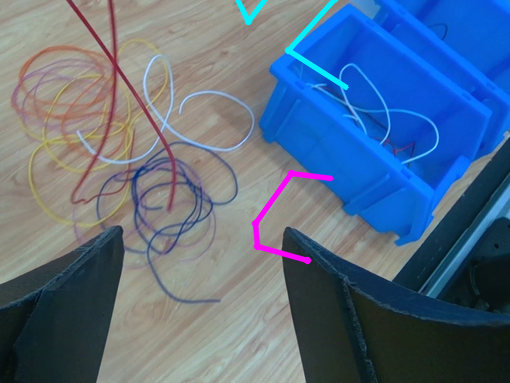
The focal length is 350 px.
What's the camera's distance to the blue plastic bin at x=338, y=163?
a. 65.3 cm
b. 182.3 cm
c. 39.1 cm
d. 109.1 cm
c
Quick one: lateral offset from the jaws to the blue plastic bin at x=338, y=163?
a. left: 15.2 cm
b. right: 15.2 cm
b
